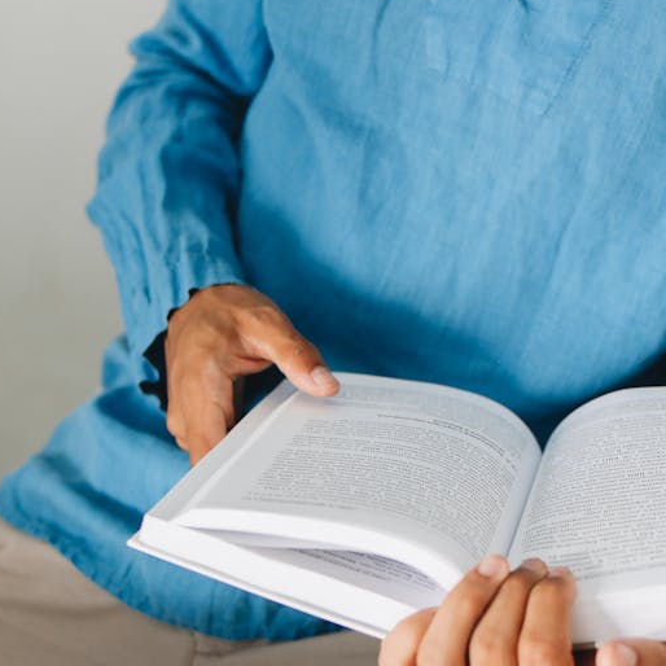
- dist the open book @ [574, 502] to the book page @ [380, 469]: 8 cm
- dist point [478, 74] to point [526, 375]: 15 cm
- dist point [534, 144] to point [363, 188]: 9 cm
